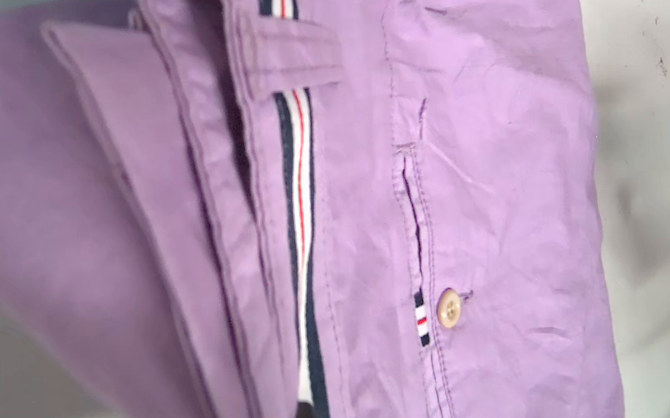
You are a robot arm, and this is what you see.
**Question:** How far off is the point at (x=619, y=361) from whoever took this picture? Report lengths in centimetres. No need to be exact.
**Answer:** About 34cm

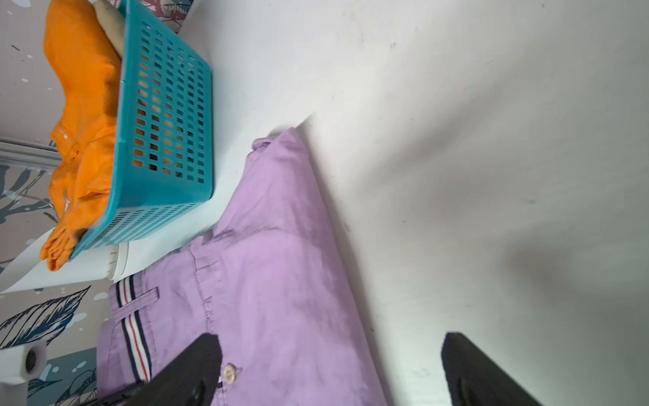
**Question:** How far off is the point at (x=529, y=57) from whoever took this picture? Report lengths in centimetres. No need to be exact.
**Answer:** About 12cm

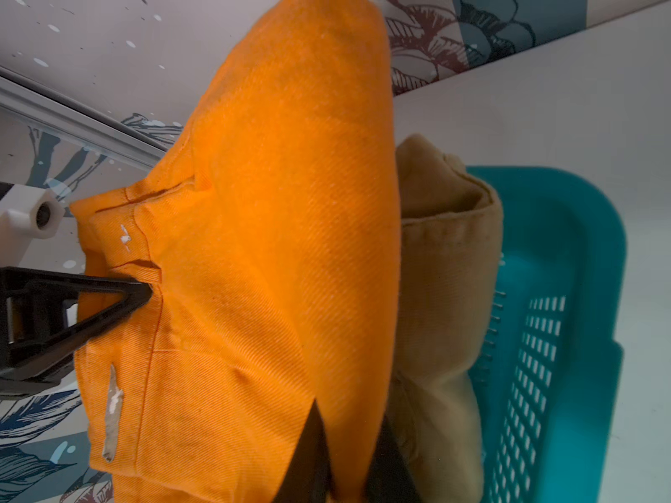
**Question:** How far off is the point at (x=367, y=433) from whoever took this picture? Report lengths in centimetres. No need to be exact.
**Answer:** About 7cm

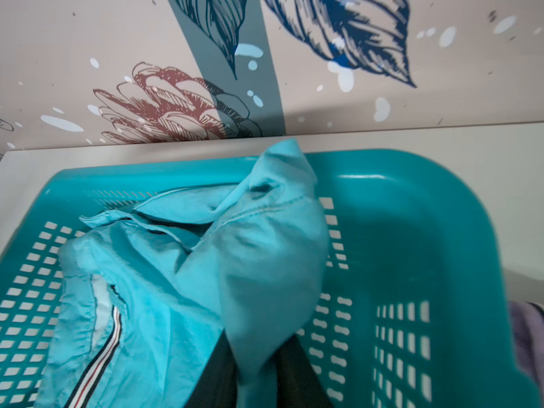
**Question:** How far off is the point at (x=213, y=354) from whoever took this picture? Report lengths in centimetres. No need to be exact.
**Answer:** About 7cm

